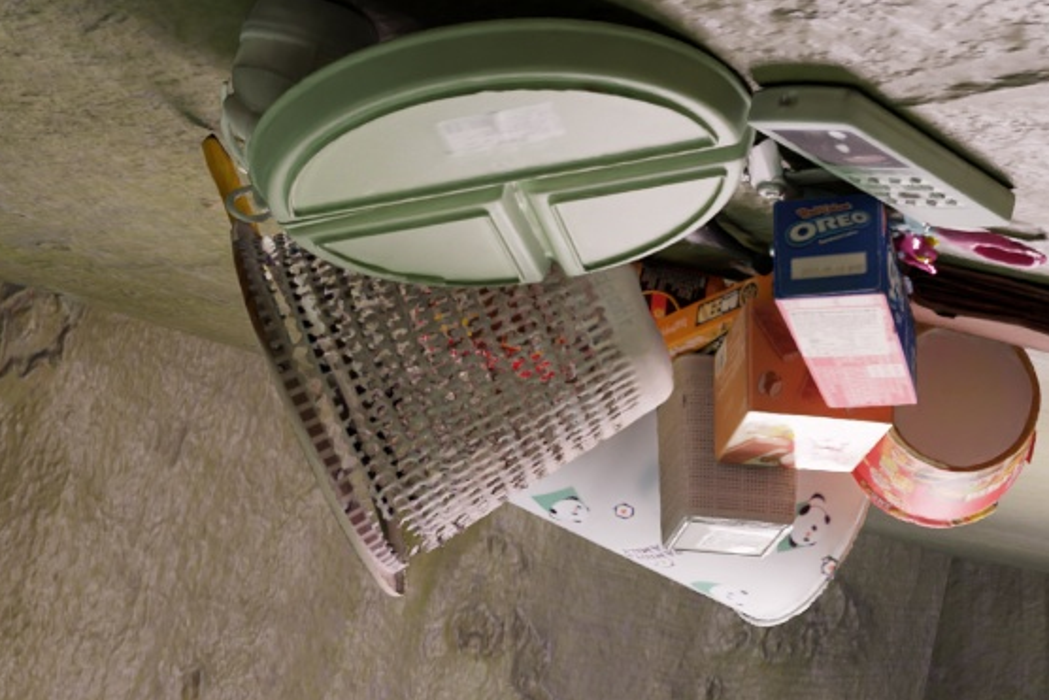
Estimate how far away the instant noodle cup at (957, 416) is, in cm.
116.5
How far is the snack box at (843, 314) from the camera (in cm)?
93.2
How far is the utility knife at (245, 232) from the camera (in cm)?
107.4
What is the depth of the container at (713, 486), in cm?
117.2
